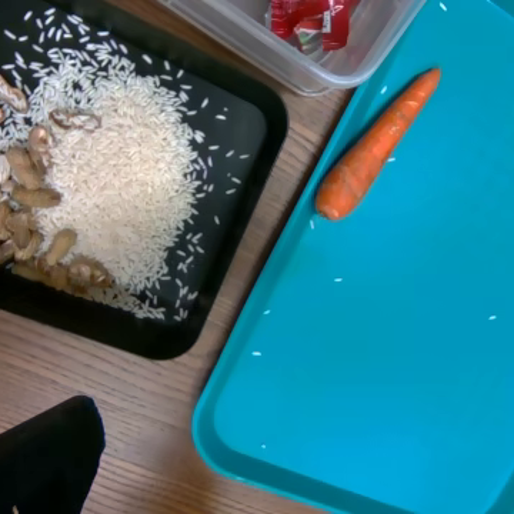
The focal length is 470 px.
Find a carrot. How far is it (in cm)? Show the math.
Location: (349, 179)
Edges: (325, 216), (417, 78)
Size in the image = √((417 - 325)² + (216 - 78)²) = 166 px
Actual size ≈ 11.3 cm
Distance = focal length × actual size / size in the image = 470 × 11.3 / 166 = 32.0 cm
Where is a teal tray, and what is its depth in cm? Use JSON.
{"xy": [441, 311], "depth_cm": 36.6}
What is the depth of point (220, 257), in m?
0.324
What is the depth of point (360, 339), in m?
0.357
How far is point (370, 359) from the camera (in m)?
0.362
